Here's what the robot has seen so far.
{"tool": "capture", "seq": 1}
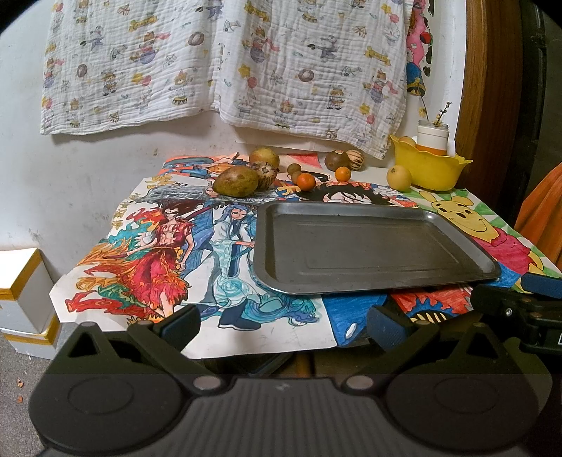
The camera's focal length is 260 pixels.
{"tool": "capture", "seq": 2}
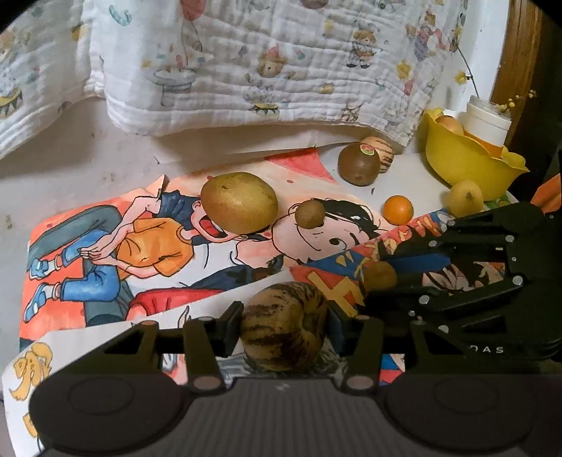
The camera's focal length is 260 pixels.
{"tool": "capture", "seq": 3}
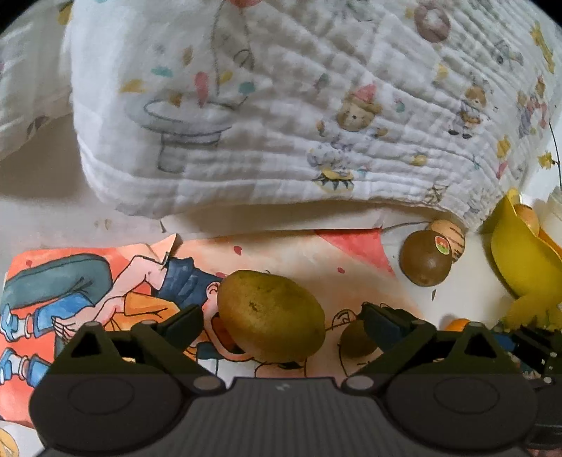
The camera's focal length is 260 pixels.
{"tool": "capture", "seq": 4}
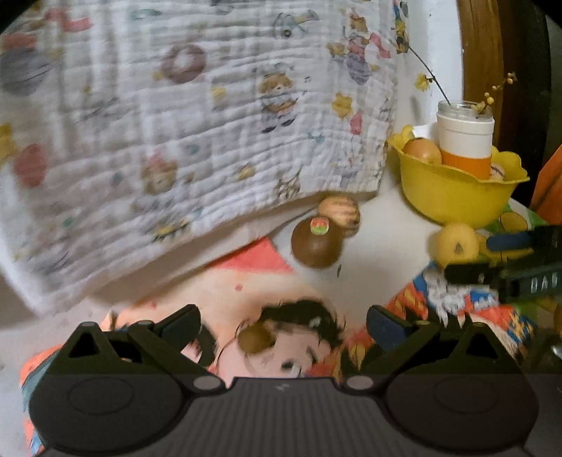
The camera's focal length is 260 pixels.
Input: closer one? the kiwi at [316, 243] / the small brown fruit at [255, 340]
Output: the small brown fruit
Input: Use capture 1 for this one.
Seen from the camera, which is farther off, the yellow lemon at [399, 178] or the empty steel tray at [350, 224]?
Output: the yellow lemon
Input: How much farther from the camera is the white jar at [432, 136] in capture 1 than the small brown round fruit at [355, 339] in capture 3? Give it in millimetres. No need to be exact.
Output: 330 millimeters
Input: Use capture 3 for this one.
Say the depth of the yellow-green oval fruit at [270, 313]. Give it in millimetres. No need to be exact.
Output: ~134 millimeters
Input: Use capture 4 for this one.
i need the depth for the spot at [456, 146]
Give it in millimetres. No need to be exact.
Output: ~257 millimeters
